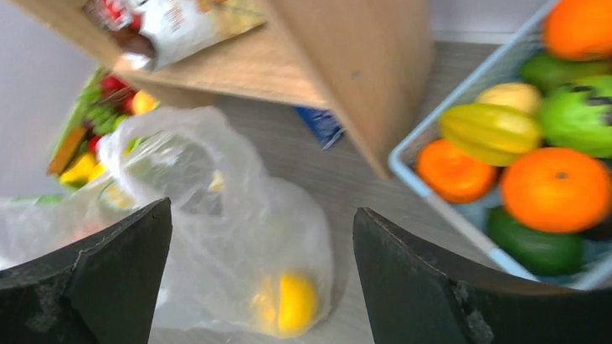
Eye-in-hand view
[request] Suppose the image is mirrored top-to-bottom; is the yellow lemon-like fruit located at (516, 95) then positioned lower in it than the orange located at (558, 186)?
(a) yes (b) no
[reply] (a) yes
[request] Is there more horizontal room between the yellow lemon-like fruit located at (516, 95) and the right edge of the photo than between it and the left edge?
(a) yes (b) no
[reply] (b) no
